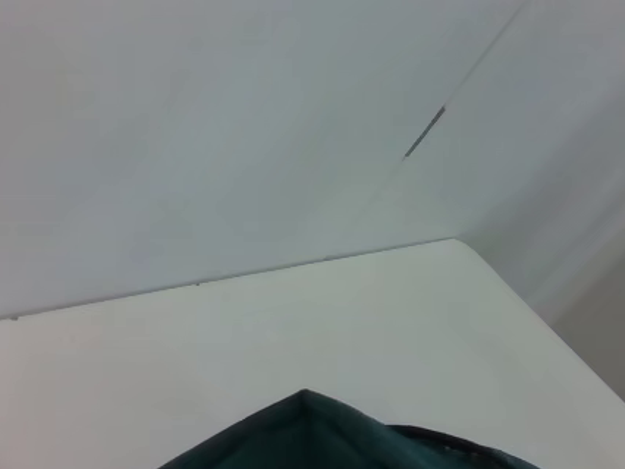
Compute the depth of the point at (546, 137) in camera coordinates. Answer in centimeters. A rough figure will do. Number only.
Answer: 80
Distance from the point at (118, 103) to the point at (396, 241), in centimeters? A rough figure will do. Number only.
Answer: 41
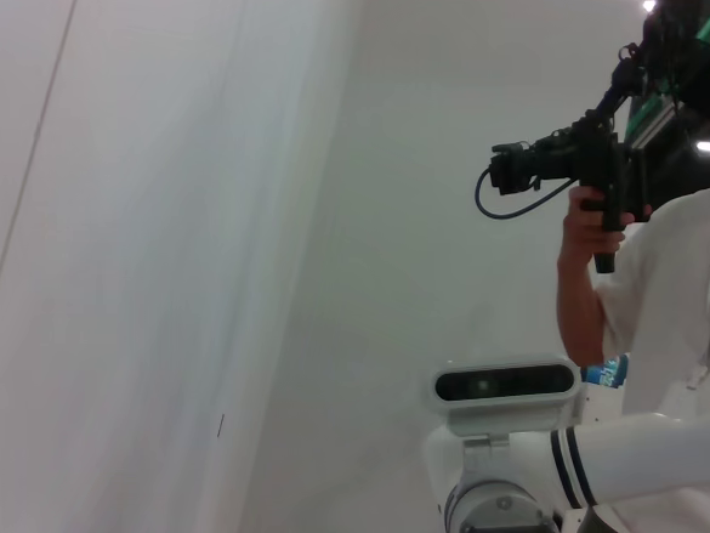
Compute the depth of the point at (405, 126) in camera coordinates. Answer in centimeters. A rough figure will do. Number only.
Answer: 179
Distance from the point at (146, 380) to the point at (450, 285), in centimeters? A rough figure will do. Number only.
Answer: 93
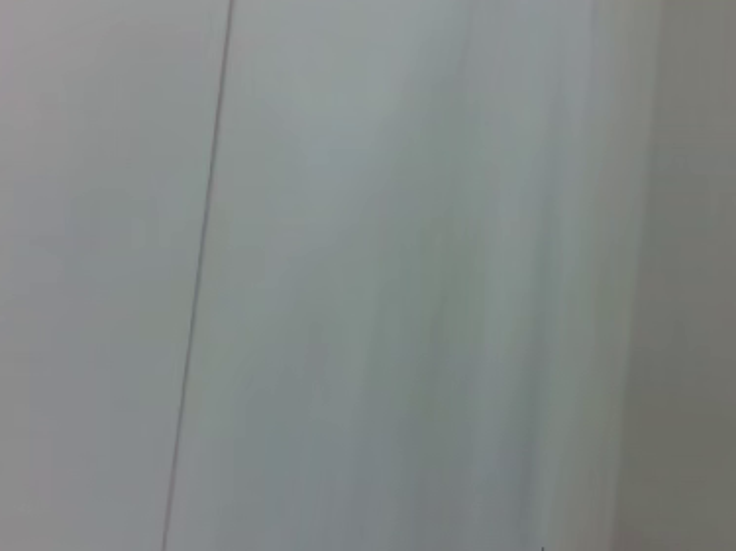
Compute the depth of the point at (79, 387) in camera coordinates. Answer in centimeters. A rough figure will do. Number only.
Answer: 60
Distance from the point at (79, 387) to the point at (420, 206), in centimeters? A rough figure will do. Number only.
Answer: 44
